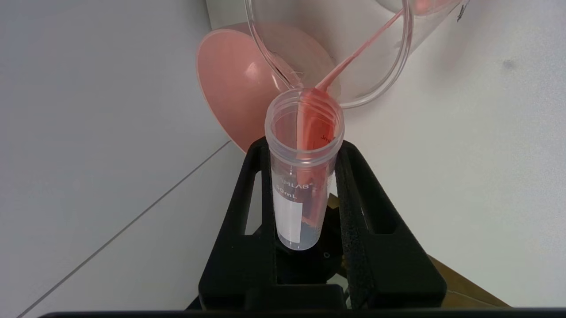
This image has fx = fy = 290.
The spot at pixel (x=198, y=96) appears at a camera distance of 37.8 centimetres.
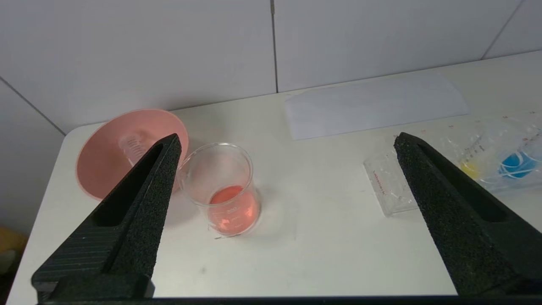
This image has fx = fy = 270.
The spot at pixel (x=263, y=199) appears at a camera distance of 39.0 centimetres.
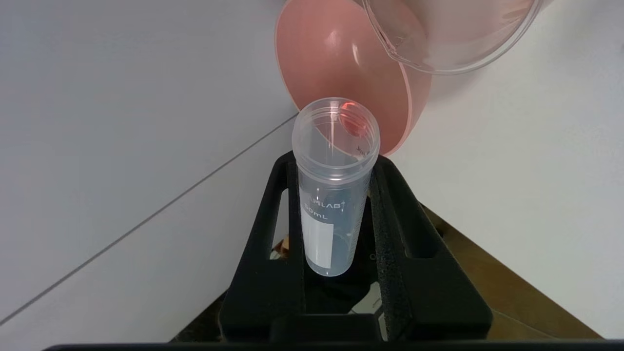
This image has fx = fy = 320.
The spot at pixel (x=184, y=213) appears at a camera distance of 43.7 centimetres.
